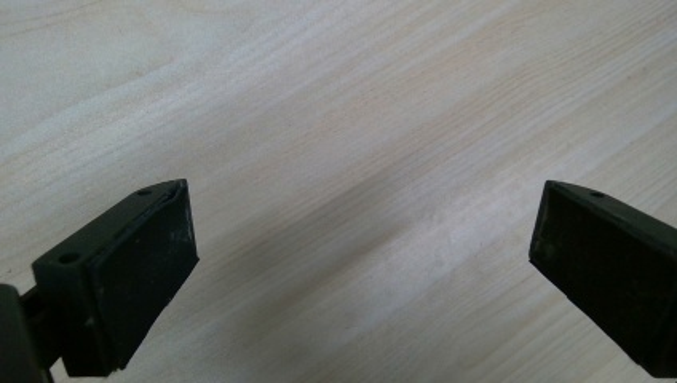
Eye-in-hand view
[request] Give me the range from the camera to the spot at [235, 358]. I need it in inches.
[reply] Approx. 4.8 inches
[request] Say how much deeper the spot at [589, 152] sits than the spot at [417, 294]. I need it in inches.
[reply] Approx. 0.8 inches
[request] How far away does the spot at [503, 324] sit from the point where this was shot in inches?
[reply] Approx. 5.7 inches
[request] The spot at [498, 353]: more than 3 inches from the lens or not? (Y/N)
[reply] Y
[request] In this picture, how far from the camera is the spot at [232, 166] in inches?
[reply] Approx. 5.0 inches
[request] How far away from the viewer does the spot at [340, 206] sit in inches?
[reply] Approx. 5.2 inches
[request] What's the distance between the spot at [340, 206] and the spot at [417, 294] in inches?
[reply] Approx. 1.8 inches
